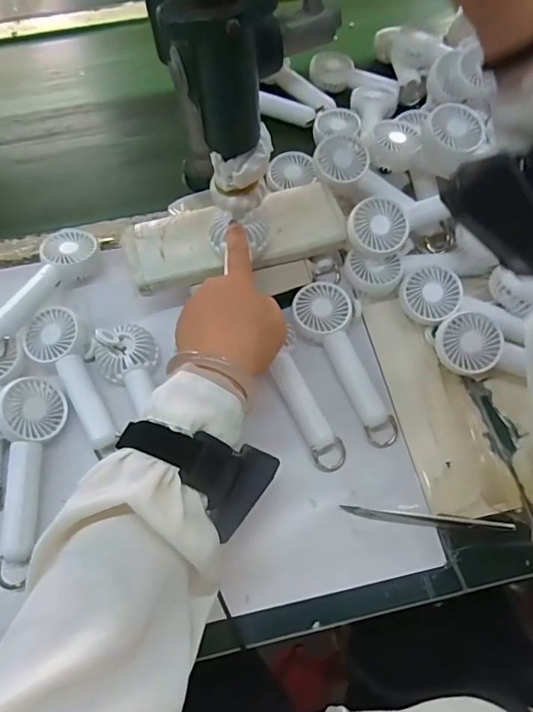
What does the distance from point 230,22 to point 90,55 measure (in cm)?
66.3

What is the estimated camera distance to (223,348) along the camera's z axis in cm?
34.5

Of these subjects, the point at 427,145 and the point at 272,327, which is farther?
the point at 427,145

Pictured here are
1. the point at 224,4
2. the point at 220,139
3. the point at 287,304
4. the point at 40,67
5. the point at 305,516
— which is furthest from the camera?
the point at 40,67

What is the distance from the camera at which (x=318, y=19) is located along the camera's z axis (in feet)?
1.10

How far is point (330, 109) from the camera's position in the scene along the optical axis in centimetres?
59.6

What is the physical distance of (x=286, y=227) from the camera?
47.1 centimetres

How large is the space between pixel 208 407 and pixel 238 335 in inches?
2.61

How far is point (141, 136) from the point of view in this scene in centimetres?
69.8

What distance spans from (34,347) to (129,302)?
0.11 meters

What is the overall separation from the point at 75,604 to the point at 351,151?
465 mm

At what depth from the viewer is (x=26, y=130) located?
636 mm

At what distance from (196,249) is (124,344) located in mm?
115

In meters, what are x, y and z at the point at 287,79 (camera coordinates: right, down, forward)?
(0.028, -0.369, 0.631)

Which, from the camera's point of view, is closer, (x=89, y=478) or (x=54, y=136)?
(x=89, y=478)

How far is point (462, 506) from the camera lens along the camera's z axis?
1.312 ft

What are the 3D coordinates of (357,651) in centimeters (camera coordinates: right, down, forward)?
(9.9, 32.2, 51.5)

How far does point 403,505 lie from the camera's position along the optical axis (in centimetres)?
40.2

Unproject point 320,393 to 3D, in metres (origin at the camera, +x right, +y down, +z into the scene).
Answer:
(0.051, 0.036, 0.448)

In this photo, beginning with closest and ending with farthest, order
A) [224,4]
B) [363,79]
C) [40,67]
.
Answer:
[224,4] → [363,79] → [40,67]

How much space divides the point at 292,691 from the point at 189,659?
0.970 ft

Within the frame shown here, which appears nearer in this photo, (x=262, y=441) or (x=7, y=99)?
(x=262, y=441)

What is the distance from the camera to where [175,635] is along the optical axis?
28.4cm
